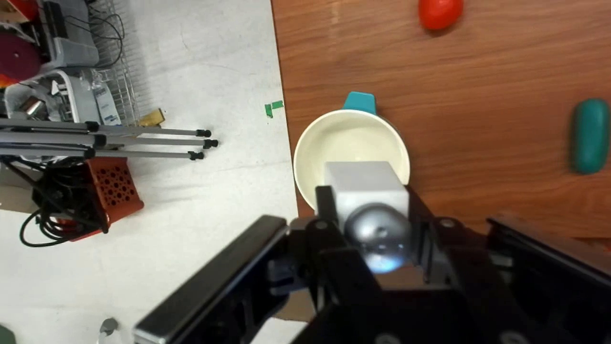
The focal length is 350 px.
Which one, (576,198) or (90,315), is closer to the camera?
(576,198)

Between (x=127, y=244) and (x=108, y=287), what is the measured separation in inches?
10.85

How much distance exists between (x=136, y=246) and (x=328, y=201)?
5.435 feet

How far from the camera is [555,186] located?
1.230ft

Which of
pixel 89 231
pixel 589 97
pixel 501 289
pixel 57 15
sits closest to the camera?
pixel 501 289

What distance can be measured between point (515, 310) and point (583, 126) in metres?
0.353

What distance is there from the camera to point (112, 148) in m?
1.236

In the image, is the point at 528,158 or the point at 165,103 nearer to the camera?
the point at 528,158

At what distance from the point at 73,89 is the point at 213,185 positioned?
58.5 cm

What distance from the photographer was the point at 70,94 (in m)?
1.213

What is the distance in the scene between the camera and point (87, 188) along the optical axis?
1.332 metres

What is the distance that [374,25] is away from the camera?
404 millimetres

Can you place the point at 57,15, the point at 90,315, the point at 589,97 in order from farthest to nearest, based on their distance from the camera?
the point at 90,315 → the point at 57,15 → the point at 589,97

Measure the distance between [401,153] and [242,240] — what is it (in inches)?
11.22

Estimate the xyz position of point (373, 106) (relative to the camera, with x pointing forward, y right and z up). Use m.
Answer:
(0.359, 0.070, 0.068)

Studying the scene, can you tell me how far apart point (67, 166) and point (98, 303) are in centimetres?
78.8

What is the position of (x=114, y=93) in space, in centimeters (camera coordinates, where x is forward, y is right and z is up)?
(137.4, -74.8, 31.2)

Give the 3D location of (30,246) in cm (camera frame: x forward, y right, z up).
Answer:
(169.4, -132.8, -35.4)

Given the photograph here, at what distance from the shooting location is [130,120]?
4.600 feet

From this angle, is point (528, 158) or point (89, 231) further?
point (89, 231)

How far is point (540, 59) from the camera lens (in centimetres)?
36.1

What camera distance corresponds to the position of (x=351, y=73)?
421mm

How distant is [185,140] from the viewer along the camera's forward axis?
4.134 feet
